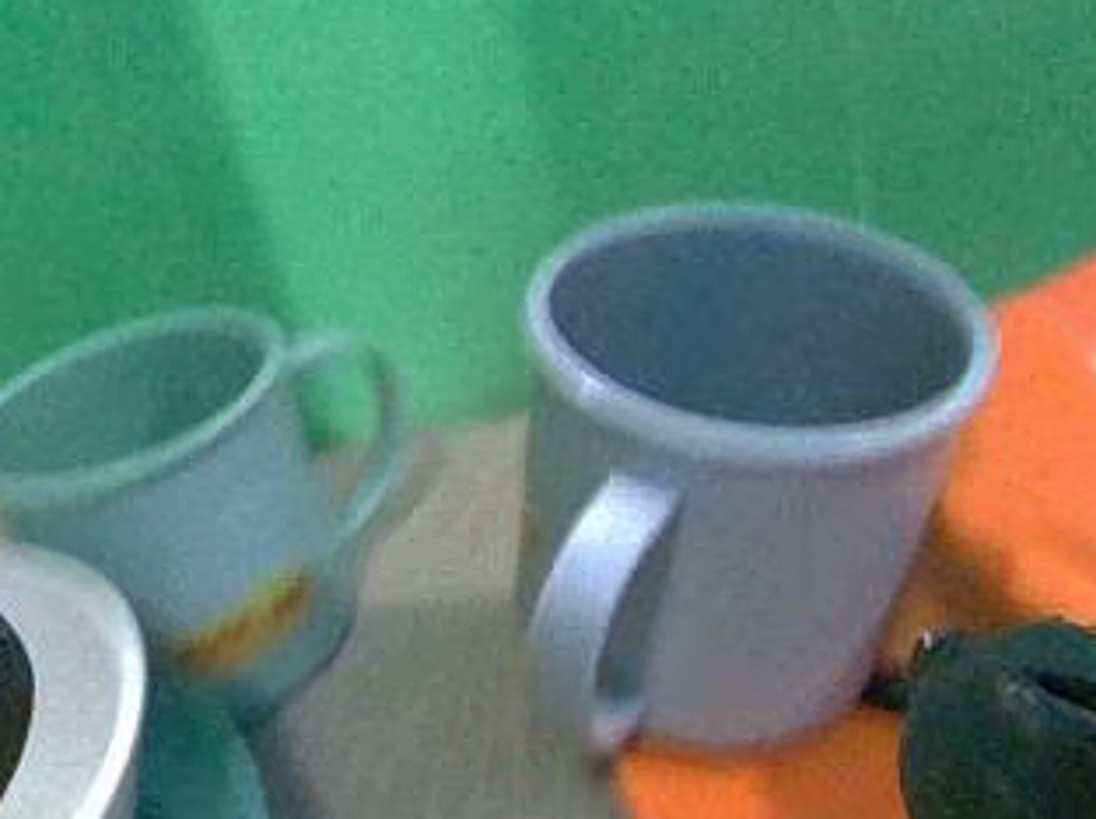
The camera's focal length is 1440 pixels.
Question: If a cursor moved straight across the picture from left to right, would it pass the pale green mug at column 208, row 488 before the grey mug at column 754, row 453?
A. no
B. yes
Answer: B.

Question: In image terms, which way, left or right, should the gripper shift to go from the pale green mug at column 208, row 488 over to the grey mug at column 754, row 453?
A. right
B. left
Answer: A.

